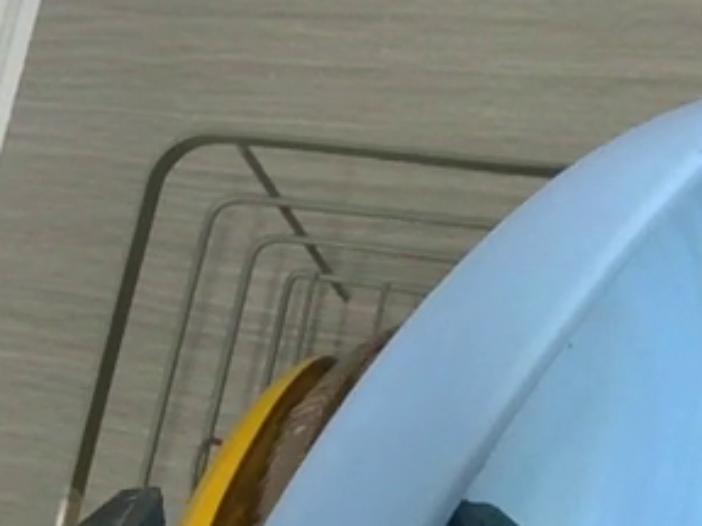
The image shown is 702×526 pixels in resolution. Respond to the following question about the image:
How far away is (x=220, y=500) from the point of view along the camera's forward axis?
27.9 cm

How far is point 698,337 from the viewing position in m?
0.19

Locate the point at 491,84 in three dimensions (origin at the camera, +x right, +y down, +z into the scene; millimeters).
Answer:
(59, -74, 456)

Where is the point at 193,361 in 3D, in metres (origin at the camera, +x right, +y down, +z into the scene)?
(-0.069, 0.044, 0.455)

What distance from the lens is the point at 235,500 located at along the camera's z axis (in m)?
0.28

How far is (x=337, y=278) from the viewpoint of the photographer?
1.436ft

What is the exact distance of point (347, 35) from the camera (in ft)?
1.58

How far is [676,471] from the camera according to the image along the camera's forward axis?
20.4 cm

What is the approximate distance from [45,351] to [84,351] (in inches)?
0.80

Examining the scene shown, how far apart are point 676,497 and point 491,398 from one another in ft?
0.39

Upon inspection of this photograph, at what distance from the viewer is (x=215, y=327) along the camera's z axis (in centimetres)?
45.7

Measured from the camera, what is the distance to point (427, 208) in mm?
447

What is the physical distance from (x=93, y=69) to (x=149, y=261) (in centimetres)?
10.5

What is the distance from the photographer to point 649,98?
436 mm

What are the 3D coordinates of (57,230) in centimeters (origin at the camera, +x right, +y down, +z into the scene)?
(-13.8, -1.4, 49.4)

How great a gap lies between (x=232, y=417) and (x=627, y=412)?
0.912 feet
